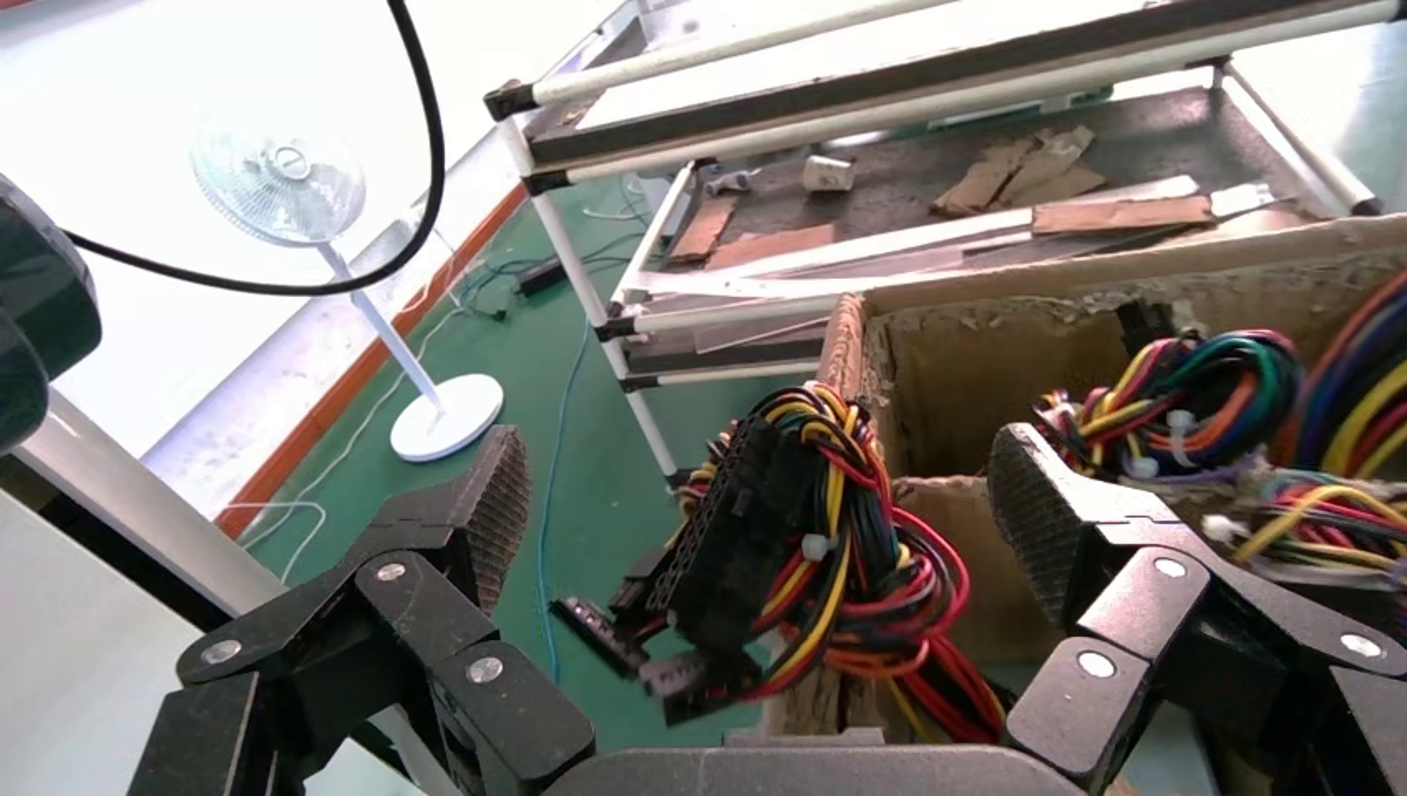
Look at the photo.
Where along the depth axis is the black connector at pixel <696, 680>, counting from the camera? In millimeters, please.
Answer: Roughly 148 mm from the viewpoint.
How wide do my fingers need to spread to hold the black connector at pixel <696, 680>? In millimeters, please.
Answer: Around 13 mm, I'd say.
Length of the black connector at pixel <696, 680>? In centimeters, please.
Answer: My estimate is 2.2 cm.
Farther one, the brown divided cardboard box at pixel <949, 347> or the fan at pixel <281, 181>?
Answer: The fan is farther.
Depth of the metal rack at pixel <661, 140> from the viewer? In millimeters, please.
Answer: Somewhere near 952 mm.
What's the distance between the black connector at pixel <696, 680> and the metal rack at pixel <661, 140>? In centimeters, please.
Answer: I get 90.3 cm.
